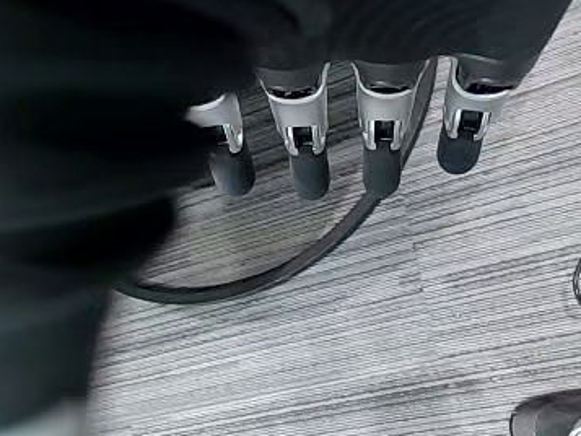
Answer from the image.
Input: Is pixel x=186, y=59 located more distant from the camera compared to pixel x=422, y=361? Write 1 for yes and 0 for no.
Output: 0
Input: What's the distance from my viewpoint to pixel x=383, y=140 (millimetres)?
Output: 166 millimetres
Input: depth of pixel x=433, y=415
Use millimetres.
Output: 606 millimetres
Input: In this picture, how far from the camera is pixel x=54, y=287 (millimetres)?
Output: 73 millimetres
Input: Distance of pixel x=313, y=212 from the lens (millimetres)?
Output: 699 millimetres
